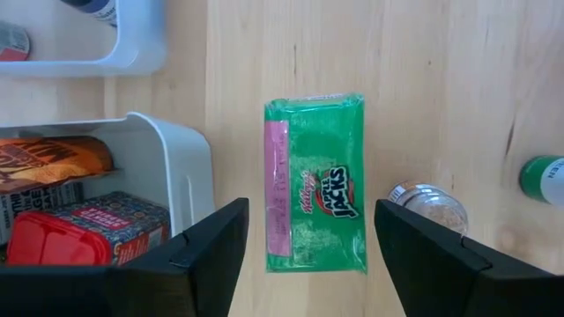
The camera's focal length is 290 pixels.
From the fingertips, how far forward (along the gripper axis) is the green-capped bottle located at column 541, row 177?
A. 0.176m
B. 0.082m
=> B
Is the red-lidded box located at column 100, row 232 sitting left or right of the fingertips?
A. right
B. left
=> B
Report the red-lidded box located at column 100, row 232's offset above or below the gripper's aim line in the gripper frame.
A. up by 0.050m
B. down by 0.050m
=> B
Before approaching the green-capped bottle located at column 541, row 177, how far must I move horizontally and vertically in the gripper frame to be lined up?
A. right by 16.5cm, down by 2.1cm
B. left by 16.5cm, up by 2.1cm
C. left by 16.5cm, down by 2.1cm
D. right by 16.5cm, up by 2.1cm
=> A
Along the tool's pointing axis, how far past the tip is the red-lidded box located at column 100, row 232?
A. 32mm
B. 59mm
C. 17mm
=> B
